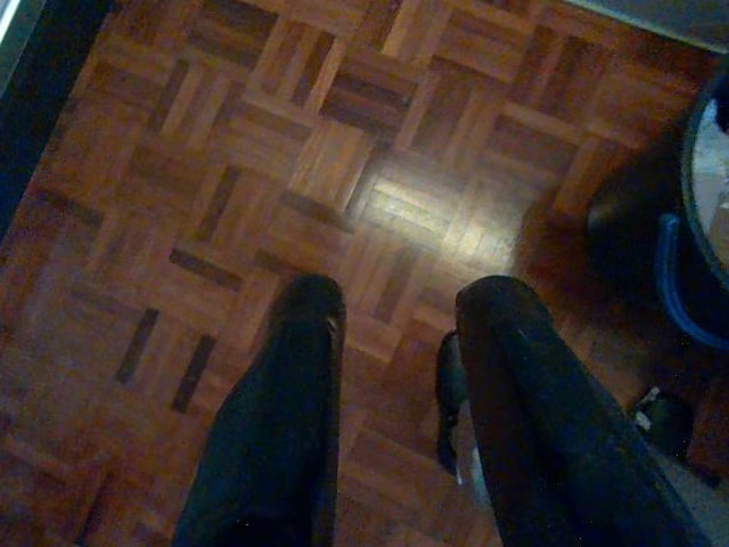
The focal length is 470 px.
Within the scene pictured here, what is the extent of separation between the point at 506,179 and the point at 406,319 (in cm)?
23.8

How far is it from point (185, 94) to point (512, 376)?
73.2 centimetres

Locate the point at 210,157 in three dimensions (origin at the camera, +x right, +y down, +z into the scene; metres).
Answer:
(-0.230, -0.171, 0.672)

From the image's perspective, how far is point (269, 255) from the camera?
2.170 feet

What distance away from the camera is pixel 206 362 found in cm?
66.5

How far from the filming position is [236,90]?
672 mm

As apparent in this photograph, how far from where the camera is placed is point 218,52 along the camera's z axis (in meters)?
0.68

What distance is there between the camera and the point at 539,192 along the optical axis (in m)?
0.63

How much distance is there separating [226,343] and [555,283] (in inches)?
18.46

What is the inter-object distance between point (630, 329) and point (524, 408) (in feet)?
2.13

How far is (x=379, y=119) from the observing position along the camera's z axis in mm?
653

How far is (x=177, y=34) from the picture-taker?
68.1 cm

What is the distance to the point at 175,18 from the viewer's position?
682 millimetres

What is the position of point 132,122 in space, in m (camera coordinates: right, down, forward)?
(-0.350, -0.227, 0.683)

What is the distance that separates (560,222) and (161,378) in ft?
2.00

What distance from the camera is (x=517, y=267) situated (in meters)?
0.63

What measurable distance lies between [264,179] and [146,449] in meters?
0.43

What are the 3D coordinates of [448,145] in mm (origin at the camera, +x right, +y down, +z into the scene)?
(113, -181, 644)
